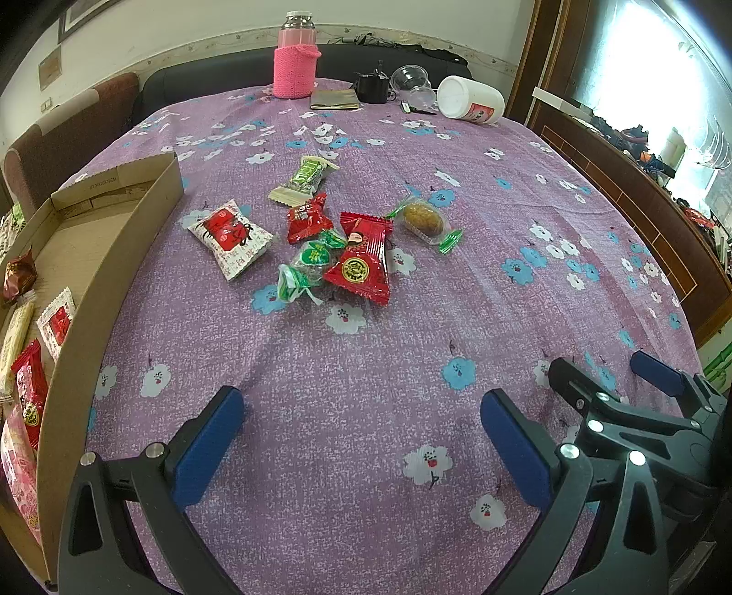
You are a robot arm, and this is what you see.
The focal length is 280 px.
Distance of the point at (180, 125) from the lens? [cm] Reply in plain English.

That's 30.9 centimetres.

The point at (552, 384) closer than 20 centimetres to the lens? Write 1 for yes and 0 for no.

1

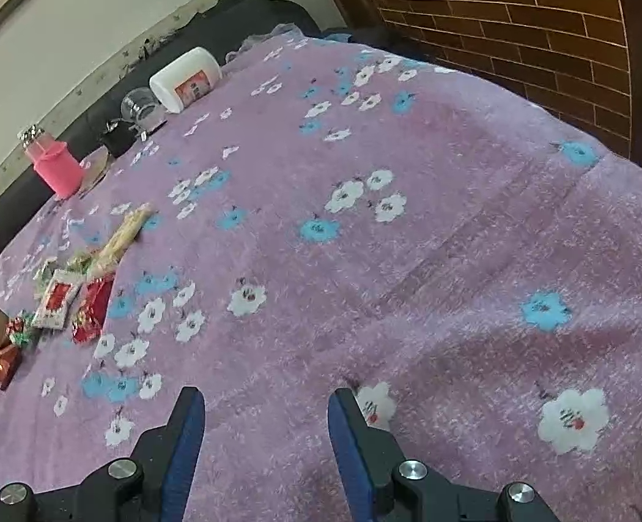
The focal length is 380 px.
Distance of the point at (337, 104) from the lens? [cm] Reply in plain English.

That's 32.4 centimetres.

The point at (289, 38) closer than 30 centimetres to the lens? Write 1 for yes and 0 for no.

0

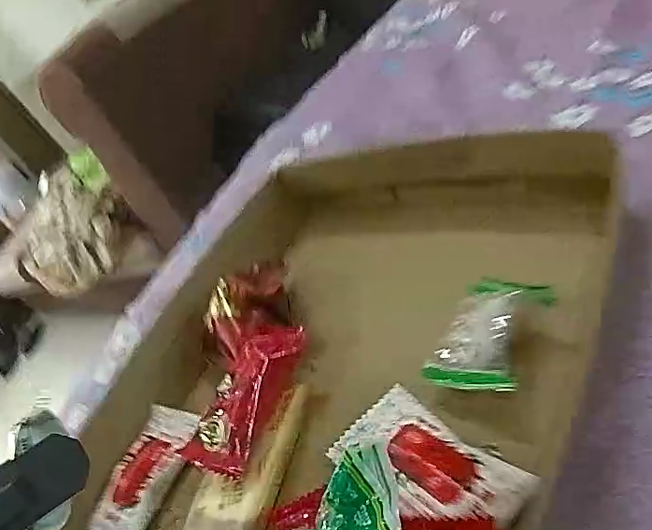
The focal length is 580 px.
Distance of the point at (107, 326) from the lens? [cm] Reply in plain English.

That's 216.3 centimetres.

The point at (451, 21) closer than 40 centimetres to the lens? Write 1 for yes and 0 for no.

0

